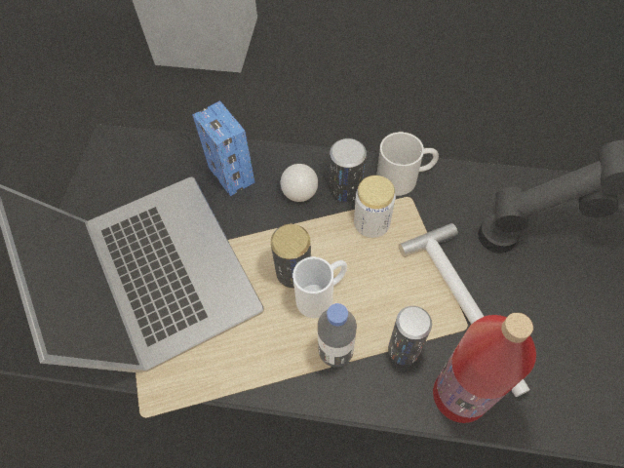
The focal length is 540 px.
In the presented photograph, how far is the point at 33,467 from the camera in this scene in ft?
4.78

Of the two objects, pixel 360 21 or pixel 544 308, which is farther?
pixel 360 21

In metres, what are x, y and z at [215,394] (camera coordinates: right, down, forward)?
(-0.157, 0.262, 0.882)

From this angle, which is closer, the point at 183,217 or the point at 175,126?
the point at 183,217

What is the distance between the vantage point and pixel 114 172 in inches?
44.19

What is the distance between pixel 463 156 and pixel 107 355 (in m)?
1.49

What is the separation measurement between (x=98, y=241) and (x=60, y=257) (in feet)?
0.43

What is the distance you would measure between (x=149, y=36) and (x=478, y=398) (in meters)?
1.90

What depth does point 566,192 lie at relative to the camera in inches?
33.23

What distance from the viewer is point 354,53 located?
7.362 feet

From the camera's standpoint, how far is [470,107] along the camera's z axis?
6.806ft

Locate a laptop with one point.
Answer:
(125, 279)

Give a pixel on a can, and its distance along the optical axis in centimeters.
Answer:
[289,251], 87.5 centimeters

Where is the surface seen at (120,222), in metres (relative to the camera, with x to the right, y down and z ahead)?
(-0.369, -0.022, 1.040)

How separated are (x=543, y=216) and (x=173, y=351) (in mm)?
731

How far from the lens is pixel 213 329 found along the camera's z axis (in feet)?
3.04

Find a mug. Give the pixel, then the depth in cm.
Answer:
(403, 154), 108.4 cm

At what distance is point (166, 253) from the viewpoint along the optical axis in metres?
1.00

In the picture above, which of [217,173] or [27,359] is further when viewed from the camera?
[217,173]

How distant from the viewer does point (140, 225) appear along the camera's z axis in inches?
40.77
